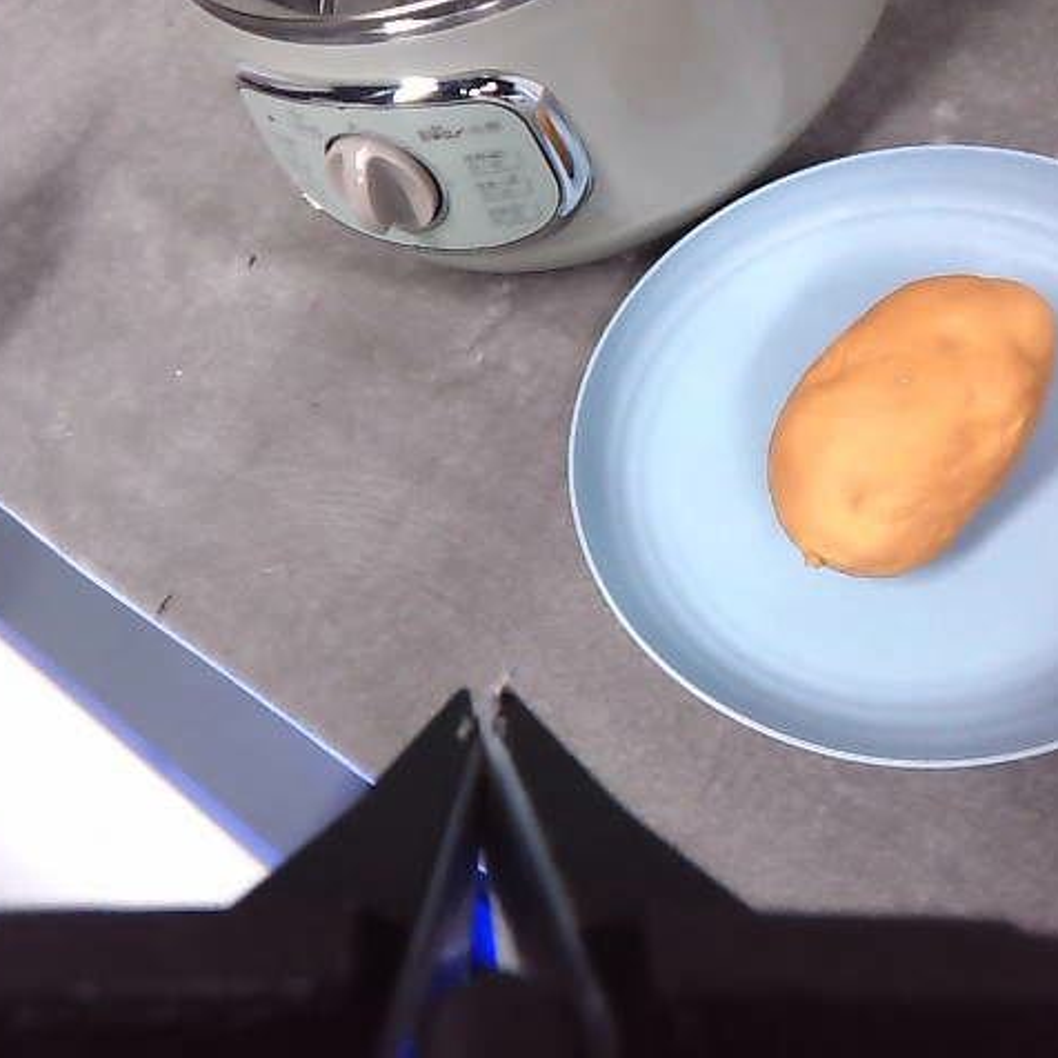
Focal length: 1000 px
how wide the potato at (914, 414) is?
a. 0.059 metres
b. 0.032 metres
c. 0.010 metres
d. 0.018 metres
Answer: a
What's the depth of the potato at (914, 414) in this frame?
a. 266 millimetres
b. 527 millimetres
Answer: a
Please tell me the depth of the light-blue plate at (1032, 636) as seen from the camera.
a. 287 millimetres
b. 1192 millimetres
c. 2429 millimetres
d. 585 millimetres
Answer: a
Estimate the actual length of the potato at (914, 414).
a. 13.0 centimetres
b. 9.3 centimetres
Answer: b
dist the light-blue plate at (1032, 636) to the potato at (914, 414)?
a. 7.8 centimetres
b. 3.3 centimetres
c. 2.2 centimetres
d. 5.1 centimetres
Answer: a
